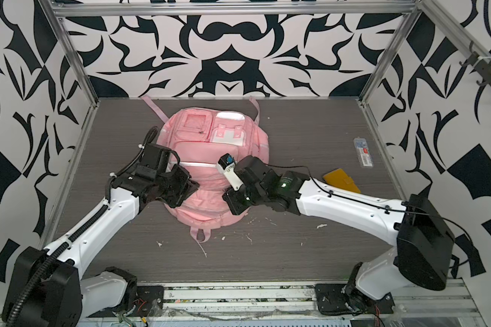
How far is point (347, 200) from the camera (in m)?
0.516
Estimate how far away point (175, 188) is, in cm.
73.0
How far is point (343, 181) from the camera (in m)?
0.969
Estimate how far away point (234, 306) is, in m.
0.751
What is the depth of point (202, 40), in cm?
108.0
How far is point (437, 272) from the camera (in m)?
0.430
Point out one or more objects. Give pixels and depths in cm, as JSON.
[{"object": "aluminium front rail", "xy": [180, 298], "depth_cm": 76.7}]
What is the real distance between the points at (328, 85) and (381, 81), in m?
0.204
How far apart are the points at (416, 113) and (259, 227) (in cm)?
65.4
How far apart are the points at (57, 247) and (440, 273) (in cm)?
58.8
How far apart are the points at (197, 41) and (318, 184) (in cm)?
72.8
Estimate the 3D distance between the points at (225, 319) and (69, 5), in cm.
106.8
